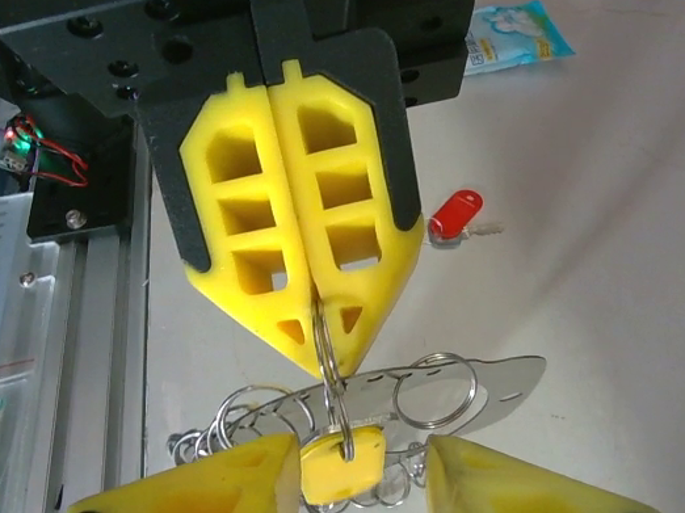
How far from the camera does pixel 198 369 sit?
307 mm

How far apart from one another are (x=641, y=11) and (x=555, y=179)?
250mm

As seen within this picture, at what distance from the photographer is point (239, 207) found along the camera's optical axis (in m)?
0.109

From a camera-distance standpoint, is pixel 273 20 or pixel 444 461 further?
pixel 273 20

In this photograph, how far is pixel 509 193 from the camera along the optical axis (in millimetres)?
371

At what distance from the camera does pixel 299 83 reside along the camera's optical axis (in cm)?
10.3

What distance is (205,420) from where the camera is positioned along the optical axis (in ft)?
0.948

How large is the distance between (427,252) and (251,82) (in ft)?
0.836

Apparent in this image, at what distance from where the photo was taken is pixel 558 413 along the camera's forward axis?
0.280 m

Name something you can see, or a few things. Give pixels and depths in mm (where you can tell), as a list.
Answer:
- thin silvery linked keyring (512, 379)
- red-headed key (456, 213): 357 mm
- yellow-headed metal key (336, 469): 109 mm
- table (663, 222): 350 mm

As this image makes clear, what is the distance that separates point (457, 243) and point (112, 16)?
27.6 cm

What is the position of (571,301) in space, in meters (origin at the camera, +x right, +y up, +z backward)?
(0.145, -0.028, -0.319)

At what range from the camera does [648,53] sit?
0.455 metres

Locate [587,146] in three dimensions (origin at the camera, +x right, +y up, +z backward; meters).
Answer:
(0.189, 0.085, -0.394)

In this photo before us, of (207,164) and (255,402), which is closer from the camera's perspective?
(207,164)

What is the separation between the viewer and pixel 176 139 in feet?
0.344

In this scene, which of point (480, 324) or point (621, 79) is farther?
point (621, 79)

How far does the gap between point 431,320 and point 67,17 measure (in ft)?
0.835
